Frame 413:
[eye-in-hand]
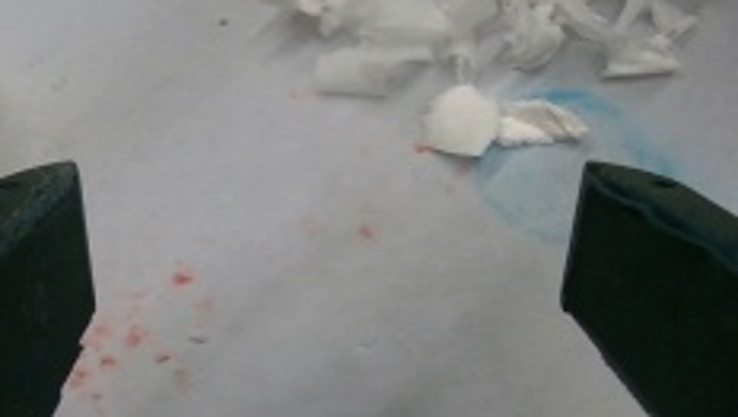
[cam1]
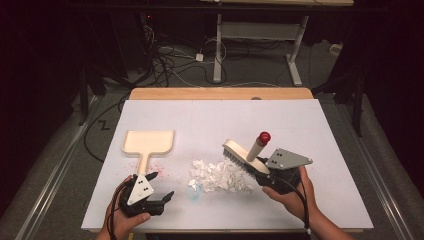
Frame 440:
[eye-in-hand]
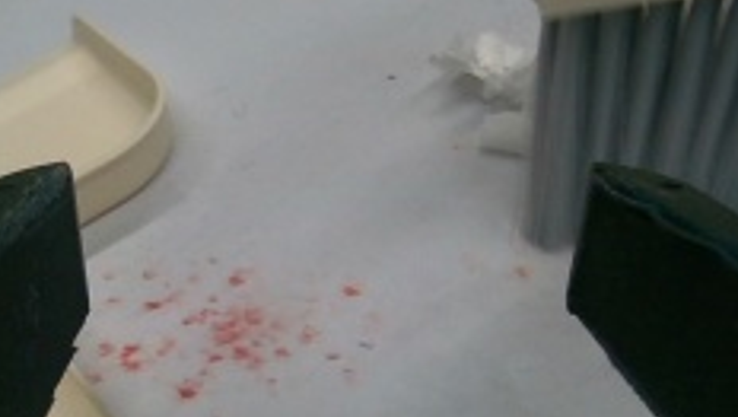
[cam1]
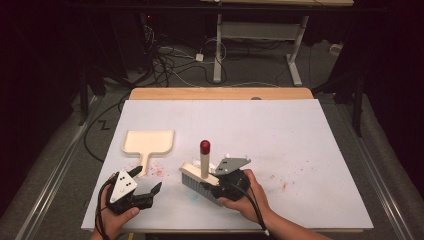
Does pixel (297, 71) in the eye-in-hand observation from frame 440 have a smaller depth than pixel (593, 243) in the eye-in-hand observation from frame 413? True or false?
False.

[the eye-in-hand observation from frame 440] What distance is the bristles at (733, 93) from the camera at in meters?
0.179

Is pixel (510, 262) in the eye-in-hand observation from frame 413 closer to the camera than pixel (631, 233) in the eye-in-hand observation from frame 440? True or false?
False.

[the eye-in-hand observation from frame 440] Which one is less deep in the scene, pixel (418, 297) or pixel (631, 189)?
pixel (631, 189)

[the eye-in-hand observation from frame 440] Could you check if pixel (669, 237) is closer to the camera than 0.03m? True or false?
False.

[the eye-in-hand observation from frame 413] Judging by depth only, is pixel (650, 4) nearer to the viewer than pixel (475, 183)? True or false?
False.

